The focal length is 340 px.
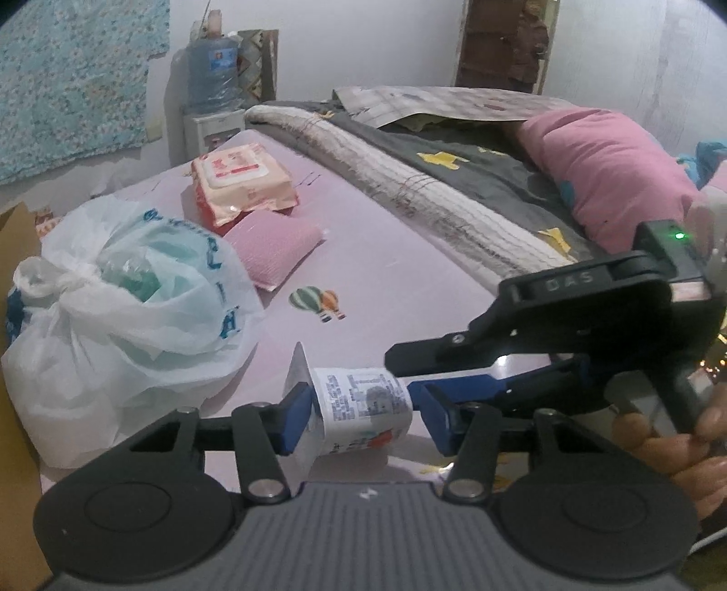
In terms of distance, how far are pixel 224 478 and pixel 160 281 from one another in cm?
12.9

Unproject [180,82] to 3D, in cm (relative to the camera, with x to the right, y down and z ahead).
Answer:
(-92.0, -110.1, 119.0)

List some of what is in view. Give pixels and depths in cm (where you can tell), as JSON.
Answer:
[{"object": "wipes pack", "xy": [240, 183], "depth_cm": 35.3}, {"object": "cardboard box", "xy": [17, 485]}, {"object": "water dispenser", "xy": [211, 91]}, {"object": "white printed cup", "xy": [363, 402]}, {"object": "pink sheet", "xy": [409, 272], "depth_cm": 32.2}, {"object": "rolled grey-and-white blanket", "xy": [432, 191], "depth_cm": 38.0}]

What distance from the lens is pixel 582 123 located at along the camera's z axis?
0.413 meters

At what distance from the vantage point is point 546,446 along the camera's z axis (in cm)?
7.2

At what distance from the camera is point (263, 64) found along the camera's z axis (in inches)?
51.40

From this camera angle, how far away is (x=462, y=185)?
0.414 m

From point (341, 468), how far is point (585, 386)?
152 millimetres

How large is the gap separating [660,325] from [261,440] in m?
0.160

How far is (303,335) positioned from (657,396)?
242 millimetres

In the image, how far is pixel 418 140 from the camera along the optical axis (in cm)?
53.3

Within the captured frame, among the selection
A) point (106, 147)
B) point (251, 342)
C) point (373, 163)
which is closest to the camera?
point (251, 342)

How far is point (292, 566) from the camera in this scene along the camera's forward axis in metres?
0.040

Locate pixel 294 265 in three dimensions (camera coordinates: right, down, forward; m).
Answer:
(-0.070, -0.041, 0.311)

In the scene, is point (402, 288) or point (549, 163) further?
point (549, 163)

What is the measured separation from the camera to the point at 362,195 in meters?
0.410

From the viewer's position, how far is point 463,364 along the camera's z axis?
5.76 inches

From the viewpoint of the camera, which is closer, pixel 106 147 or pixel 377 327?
pixel 377 327
